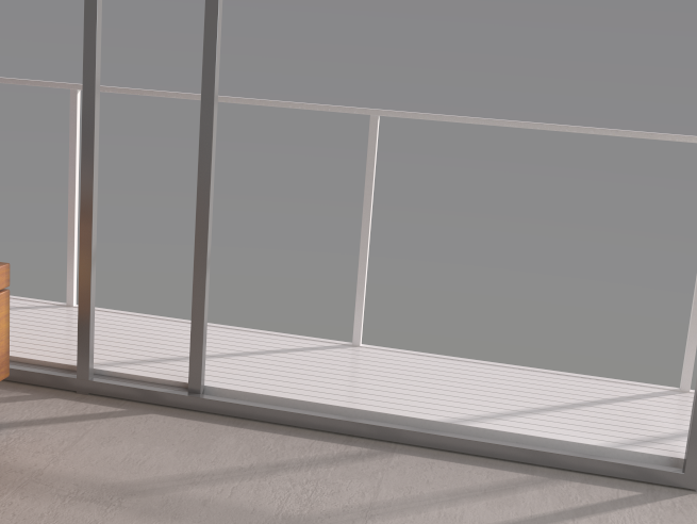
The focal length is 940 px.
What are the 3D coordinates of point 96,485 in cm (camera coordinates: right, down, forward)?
(-75, 66, 281)

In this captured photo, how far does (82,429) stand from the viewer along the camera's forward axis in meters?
3.18

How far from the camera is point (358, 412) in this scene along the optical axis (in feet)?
11.0

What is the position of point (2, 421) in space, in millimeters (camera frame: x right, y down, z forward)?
(-1176, 540, 3199)

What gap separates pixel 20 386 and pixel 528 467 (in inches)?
73.5

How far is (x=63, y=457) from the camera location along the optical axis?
297cm

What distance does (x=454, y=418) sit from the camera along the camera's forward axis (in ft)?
11.0

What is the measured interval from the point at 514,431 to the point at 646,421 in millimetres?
547

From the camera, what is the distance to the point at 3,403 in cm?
335

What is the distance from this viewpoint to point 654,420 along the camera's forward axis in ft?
11.4

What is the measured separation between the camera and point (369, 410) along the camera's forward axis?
11.0 feet

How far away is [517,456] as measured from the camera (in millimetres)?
3193

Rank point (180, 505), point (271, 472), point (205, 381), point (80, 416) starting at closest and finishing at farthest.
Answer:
point (180, 505), point (271, 472), point (80, 416), point (205, 381)

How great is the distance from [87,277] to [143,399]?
0.49m

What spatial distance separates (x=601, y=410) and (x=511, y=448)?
526 millimetres

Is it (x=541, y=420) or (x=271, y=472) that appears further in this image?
(x=541, y=420)

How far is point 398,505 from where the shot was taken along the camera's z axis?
284 cm

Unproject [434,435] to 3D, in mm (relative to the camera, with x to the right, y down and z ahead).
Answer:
(292, 586, 3237)

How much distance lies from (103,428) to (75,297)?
1.23 metres

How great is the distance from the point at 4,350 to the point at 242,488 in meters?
0.91

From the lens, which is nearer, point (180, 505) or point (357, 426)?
point (180, 505)

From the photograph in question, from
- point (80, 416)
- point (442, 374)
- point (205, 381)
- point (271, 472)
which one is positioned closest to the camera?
point (271, 472)

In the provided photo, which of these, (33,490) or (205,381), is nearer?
(33,490)
